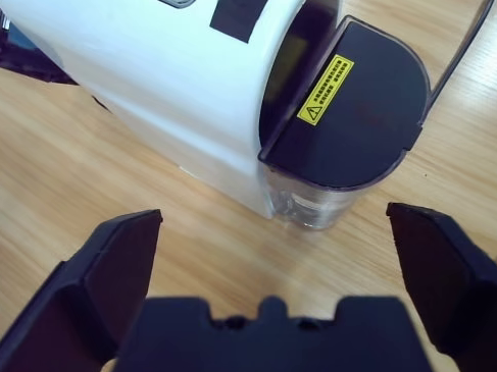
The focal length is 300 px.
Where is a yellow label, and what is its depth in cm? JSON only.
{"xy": [339, 68], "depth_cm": 17.7}
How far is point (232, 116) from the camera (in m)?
0.153
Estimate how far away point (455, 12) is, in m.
0.367
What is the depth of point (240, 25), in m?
0.126
